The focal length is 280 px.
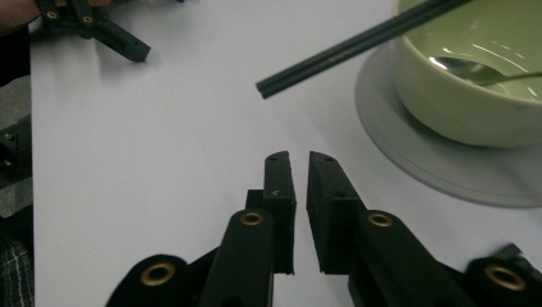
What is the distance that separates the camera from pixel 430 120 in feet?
0.515

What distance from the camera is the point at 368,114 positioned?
0.195m

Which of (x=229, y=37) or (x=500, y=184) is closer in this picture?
(x=500, y=184)

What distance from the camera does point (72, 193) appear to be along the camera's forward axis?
18.9 cm

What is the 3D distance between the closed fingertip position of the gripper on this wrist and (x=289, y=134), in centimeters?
8.7

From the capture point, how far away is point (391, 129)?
185 millimetres

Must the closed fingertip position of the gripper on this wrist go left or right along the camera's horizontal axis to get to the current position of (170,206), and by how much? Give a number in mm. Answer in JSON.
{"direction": "left", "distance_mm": 73}

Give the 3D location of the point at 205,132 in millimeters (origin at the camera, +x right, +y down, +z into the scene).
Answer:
(-48, -15, 206)

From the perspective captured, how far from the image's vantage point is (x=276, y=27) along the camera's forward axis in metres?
0.260

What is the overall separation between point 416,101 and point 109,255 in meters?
0.199

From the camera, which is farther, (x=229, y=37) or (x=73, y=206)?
(x=229, y=37)

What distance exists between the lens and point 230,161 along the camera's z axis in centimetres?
19.1

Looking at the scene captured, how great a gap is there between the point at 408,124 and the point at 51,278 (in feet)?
0.786

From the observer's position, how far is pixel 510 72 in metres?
0.185

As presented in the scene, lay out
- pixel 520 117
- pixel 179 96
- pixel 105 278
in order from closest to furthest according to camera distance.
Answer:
pixel 520 117 → pixel 105 278 → pixel 179 96

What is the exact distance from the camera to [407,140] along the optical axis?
0.590 feet

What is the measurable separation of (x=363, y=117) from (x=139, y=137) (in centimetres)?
16.5

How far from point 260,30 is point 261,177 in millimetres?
153

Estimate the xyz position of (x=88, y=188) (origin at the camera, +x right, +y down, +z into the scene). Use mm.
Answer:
(-125, 24, 190)

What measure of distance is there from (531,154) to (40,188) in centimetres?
32.1

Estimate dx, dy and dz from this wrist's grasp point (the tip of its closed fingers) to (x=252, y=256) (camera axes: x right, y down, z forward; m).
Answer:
(-0.013, 0.014, -0.056)

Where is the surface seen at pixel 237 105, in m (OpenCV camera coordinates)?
(-0.026, -0.037, 0.216)

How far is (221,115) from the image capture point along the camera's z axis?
0.212 metres

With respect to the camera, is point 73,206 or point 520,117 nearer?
point 520,117

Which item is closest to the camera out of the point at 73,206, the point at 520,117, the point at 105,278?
the point at 520,117

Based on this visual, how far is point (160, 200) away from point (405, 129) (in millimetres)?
168

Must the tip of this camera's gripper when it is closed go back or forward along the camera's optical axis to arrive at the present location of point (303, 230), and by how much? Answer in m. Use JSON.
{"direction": "forward", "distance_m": 0.049}
